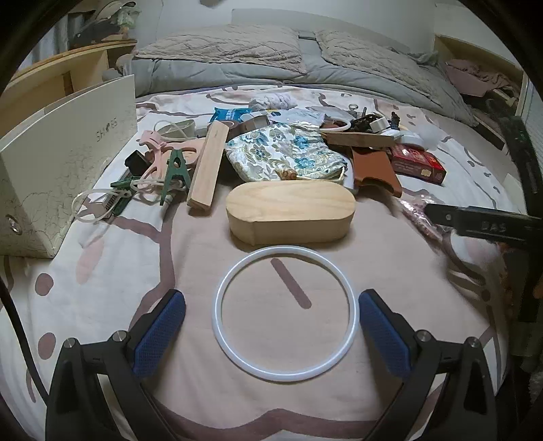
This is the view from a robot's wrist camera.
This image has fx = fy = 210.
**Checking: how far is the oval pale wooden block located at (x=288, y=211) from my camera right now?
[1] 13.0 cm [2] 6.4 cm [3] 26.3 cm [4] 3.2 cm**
1

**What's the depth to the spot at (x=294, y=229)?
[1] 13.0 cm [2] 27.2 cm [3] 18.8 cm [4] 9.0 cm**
1

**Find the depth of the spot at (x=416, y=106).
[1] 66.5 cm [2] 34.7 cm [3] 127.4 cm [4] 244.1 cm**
1

